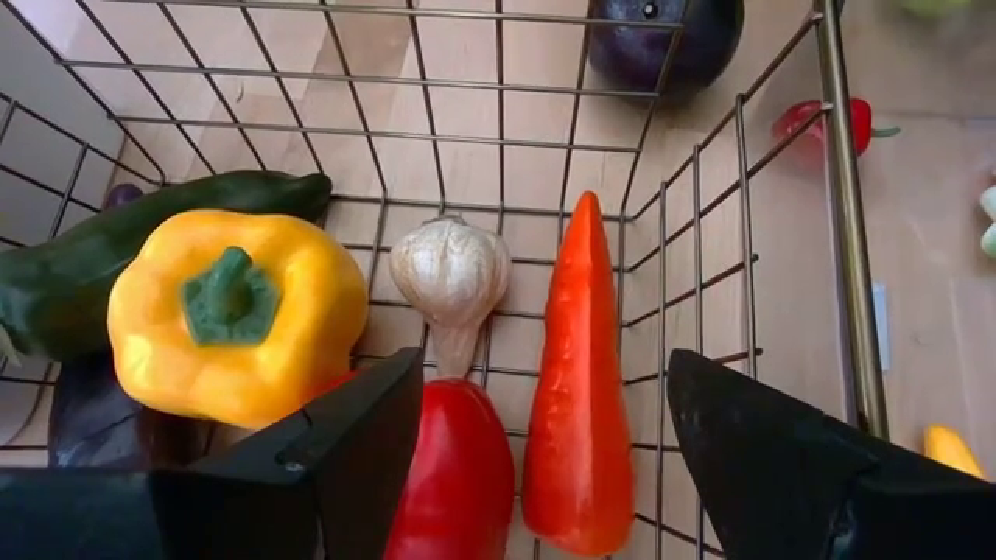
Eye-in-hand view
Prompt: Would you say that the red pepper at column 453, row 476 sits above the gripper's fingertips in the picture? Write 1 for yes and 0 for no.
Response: 0

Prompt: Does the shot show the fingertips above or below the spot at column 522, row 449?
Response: above

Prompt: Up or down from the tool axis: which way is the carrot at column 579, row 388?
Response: down

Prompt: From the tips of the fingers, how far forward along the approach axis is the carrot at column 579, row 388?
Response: 59 millimeters

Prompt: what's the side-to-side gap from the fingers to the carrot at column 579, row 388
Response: right 17 millimeters

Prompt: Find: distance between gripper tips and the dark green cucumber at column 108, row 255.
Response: 164 millimeters

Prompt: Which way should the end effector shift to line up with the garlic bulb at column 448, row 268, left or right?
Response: left

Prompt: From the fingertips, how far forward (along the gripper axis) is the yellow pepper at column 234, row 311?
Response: 45 millimeters

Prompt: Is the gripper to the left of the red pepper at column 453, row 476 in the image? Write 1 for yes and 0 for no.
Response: 0

